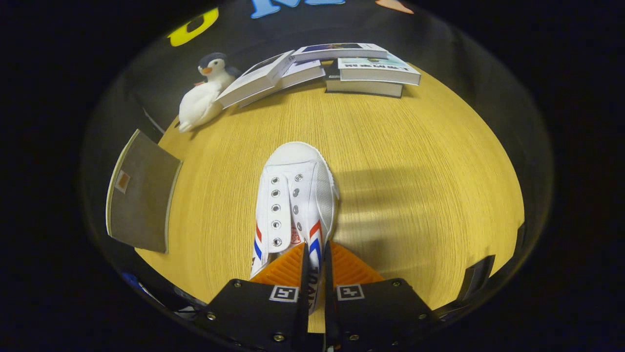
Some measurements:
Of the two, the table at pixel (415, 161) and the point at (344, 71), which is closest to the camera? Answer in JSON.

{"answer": "table at pixel (415, 161)"}

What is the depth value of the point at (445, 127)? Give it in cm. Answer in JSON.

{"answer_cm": 20.5}

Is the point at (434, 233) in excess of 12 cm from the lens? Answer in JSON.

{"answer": true}

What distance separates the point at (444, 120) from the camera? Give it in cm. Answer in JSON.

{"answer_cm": 21.1}

